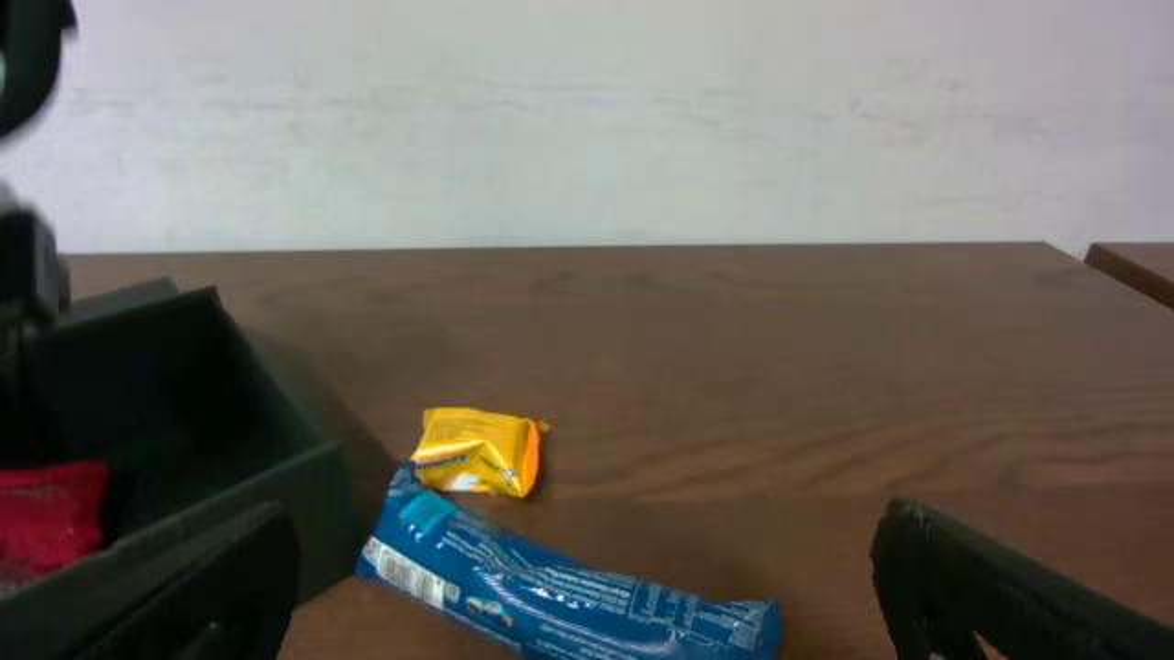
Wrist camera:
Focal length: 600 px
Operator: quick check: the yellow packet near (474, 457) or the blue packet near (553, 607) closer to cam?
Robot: The blue packet is nearer the lens.
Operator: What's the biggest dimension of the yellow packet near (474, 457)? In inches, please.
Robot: Best guess, 2.4 in.
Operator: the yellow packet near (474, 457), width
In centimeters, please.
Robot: My estimate is 4.1 cm.
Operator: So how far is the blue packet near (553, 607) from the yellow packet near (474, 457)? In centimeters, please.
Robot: 10.4 cm or so.
